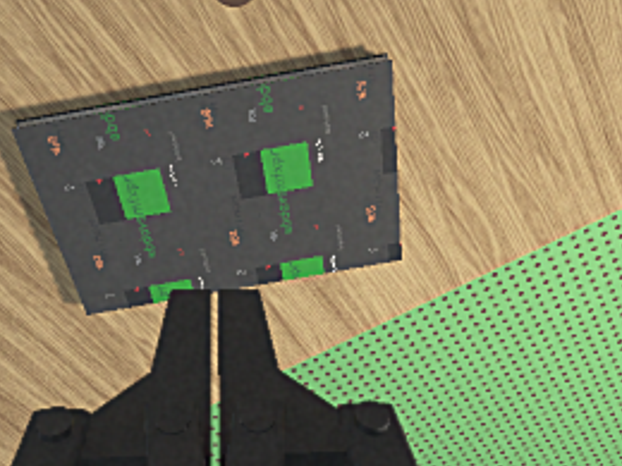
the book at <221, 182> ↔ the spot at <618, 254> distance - 1263 millimeters
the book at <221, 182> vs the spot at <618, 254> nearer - the book at <221, 182>
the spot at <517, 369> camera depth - 1669 millimeters
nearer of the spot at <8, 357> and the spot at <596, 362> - the spot at <8, 357>
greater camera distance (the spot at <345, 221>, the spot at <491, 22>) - the spot at <345, 221>
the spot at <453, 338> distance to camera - 1571 millimeters
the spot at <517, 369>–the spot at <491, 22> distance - 1387 millimeters
